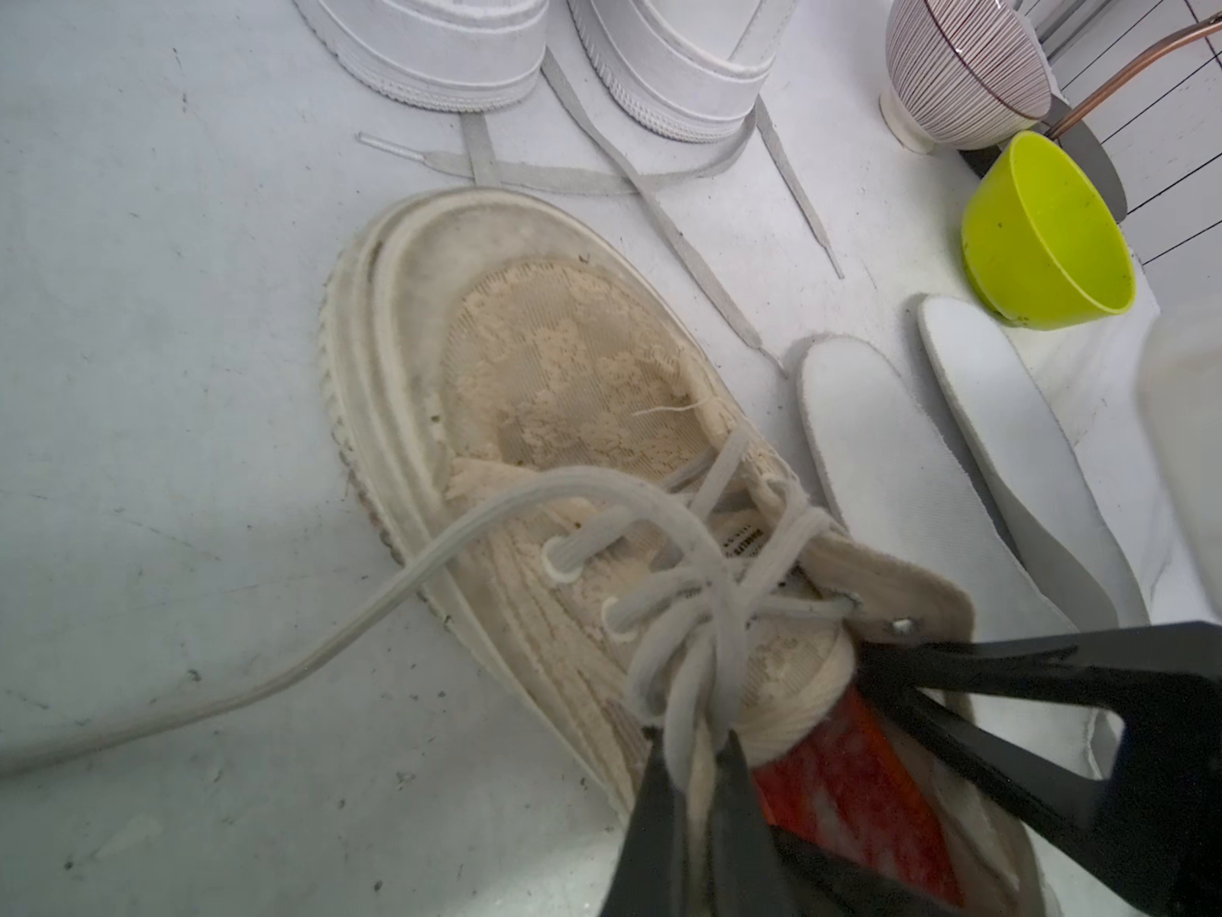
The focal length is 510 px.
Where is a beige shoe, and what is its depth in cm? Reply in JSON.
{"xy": [544, 428], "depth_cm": 12.7}
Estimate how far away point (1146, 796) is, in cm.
11.1
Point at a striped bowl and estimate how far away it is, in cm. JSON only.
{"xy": [935, 68], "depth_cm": 28.2}
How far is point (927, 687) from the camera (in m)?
0.13
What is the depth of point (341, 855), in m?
0.11
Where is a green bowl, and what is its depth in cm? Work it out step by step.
Location: (1048, 259)
Edges: (994, 163), (1081, 321)
Apparent size = √((1081 - 994)² + (321 - 163)²) = 180 px
Physical size ≈ 9.5 cm
Distance = focal length × physical size / apparent size = 510 × 9.5 / 180 = 26.9 cm
